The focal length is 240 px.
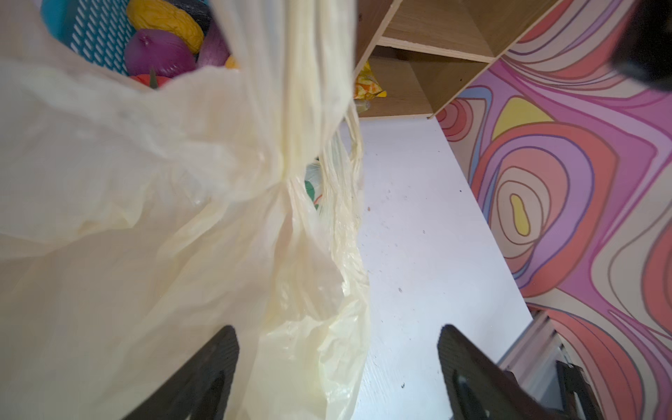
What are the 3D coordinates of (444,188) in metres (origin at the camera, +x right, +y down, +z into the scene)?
(0.239, -0.038, 0.530)

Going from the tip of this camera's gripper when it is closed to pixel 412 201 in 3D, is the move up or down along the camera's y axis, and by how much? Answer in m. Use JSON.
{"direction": "up", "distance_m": 0.060}

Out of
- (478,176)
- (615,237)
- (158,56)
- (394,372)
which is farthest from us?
(478,176)

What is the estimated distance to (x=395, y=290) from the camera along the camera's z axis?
386 millimetres

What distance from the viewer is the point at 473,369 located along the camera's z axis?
0.232 ft

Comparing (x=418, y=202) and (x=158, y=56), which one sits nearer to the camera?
(x=158, y=56)

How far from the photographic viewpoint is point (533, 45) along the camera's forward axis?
47.8 centimetres

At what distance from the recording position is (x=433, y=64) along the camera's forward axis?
554mm

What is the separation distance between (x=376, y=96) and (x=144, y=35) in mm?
353

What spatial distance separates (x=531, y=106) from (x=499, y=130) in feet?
0.238

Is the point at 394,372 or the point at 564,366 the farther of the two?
the point at 564,366

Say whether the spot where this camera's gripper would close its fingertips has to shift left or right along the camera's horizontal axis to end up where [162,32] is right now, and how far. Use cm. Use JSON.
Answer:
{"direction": "left", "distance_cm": 21.6}

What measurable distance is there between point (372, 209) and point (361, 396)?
0.836 feet

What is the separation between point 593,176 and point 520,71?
0.243 meters

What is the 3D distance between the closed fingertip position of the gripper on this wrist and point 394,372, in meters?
0.311

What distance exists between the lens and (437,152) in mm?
564

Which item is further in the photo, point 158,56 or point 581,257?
point 581,257

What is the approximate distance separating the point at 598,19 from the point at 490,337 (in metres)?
0.555

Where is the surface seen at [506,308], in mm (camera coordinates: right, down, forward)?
(351, 200, 488)

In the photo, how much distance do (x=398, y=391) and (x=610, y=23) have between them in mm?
650

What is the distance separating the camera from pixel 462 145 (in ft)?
2.091

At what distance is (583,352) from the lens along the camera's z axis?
19.91 inches

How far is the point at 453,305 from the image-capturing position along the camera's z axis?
1.408 ft

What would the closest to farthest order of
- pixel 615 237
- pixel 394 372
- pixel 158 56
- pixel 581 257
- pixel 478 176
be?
pixel 158 56 → pixel 394 372 → pixel 615 237 → pixel 581 257 → pixel 478 176

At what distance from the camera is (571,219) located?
47.8 cm

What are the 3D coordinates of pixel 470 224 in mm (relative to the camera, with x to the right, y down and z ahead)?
(298, 39, 529)

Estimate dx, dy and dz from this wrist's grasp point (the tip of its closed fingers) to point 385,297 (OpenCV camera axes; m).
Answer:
(0.075, 0.084, 0.278)
